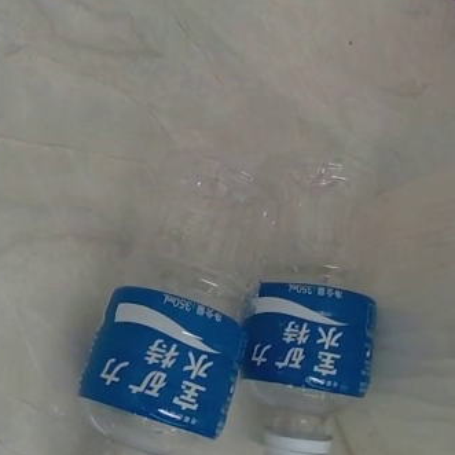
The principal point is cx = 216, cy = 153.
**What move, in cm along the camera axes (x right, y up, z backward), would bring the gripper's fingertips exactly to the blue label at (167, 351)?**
[-2.0, -4.1, -11.5]

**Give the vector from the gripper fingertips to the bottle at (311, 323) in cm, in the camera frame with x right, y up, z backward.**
[4.3, -4.3, -15.5]

